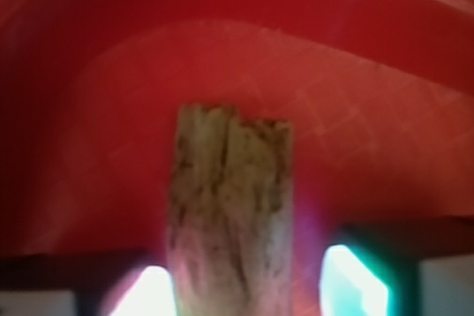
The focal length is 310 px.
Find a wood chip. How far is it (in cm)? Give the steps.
Location: (231, 247)
Edge pixels: (167, 242), (292, 240)
Size in pixels = sqrt((292 - 167)^2 + (242 - 240)^2) = 125 px
True size ≈ 2.1 cm
Distance from the camera = focal length * true size / size in pixels = 310 * 2.1 / 125 = 5.2 cm
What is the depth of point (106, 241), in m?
0.061
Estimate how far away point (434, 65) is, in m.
0.062
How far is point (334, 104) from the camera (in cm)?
6.3
